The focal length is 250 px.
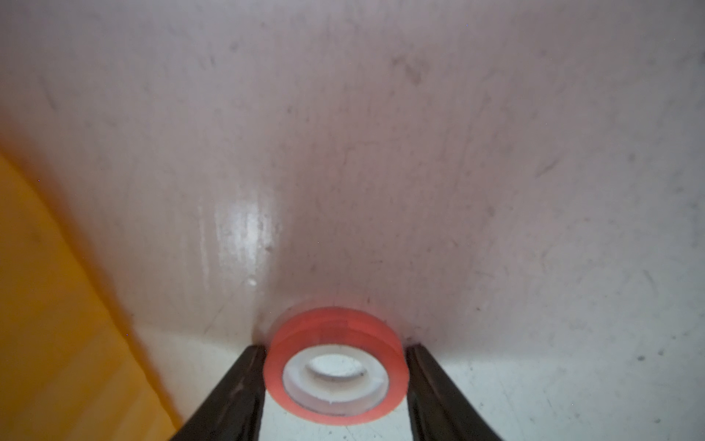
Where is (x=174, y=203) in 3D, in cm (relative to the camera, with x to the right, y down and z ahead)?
(-4.9, -0.4, 7.2)

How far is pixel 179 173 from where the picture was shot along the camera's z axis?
0.068 meters

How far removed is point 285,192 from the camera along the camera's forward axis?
6.9 centimetres

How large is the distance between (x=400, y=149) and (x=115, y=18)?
6.8 cm

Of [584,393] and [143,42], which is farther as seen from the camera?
[584,393]

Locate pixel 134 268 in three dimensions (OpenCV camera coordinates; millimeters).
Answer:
(-71, 15, 83)

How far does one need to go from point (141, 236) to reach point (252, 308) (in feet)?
0.134

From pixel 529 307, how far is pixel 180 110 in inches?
4.67

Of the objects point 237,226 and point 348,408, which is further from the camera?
point 348,408

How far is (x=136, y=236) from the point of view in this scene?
0.078 meters

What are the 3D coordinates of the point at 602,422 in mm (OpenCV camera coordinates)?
(115, 84, 109)

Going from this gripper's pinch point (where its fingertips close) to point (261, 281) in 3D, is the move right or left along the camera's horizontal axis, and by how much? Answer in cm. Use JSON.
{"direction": "left", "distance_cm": 2.8}

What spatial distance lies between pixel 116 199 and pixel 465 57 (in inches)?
3.90

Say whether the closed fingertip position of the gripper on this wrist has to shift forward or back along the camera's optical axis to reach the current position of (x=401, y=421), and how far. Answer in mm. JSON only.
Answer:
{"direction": "forward", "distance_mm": 21}

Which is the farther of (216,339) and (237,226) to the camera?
(216,339)

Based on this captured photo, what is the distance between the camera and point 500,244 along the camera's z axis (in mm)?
74

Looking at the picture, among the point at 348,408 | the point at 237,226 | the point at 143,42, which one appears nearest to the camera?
the point at 143,42

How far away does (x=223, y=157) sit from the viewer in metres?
0.065

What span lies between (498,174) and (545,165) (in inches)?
0.46

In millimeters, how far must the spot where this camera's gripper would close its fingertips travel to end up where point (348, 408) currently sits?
18

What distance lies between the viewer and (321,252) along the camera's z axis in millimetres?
77

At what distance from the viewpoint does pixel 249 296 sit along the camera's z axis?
8.6 centimetres

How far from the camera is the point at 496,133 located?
0.200 ft

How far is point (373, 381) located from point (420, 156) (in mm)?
77

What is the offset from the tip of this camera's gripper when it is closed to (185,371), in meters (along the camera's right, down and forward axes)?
(-0.069, 0.010, 0.011)

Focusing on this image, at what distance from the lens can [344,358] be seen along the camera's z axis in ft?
0.305

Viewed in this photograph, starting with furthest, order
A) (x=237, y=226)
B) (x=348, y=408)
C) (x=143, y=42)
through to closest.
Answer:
(x=348, y=408)
(x=237, y=226)
(x=143, y=42)
